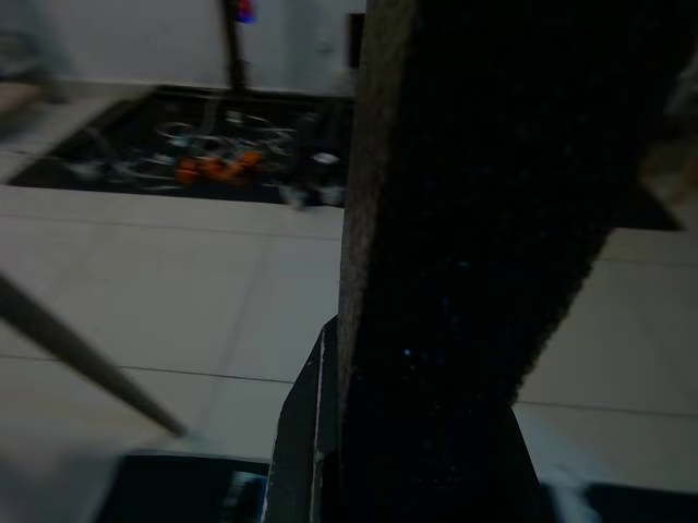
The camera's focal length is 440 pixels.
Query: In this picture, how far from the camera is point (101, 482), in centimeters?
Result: 82.7
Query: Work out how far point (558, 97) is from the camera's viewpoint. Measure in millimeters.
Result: 44
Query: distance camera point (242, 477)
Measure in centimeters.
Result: 83.6
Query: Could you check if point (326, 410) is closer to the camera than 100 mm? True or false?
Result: True
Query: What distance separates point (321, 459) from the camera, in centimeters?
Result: 6.2
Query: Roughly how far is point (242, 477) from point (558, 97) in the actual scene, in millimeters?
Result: 933
